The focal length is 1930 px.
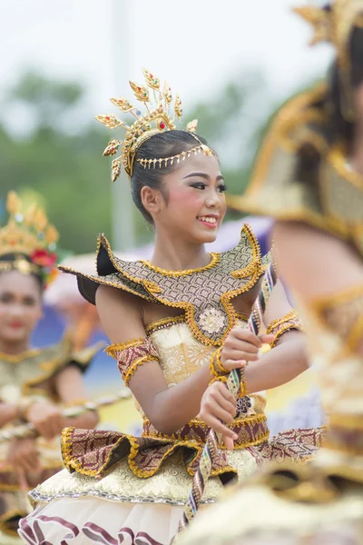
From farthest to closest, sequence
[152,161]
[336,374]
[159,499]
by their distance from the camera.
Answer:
[152,161], [159,499], [336,374]

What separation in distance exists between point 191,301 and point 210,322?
127 mm

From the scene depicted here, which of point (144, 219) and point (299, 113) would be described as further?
point (144, 219)

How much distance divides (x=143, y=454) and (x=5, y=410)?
467 cm

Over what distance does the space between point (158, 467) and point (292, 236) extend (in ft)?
7.62

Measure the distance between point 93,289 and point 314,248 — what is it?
317 centimetres

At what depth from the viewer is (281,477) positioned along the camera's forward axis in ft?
11.6

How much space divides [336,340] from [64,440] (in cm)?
302

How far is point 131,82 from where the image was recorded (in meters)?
7.32

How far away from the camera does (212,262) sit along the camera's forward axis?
6867 millimetres

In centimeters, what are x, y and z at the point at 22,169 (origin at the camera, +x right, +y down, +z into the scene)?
(-403, -261, 4894)

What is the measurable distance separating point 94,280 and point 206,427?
26.3 inches

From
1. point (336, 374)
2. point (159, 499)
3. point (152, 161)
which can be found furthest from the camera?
point (152, 161)

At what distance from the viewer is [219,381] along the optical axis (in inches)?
204

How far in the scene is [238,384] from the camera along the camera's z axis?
17.1 ft

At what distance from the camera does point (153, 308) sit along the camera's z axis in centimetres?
656

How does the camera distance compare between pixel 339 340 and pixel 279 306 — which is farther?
pixel 279 306

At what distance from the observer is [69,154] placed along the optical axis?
48.4 m

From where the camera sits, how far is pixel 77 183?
155ft

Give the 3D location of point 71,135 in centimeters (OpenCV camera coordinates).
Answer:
(-278, -345, 4881)

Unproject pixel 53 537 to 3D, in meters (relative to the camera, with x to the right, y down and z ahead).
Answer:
(-0.39, 0.81, 5.91)

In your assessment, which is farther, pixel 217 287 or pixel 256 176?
pixel 217 287

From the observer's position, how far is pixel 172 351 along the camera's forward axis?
6.35 metres
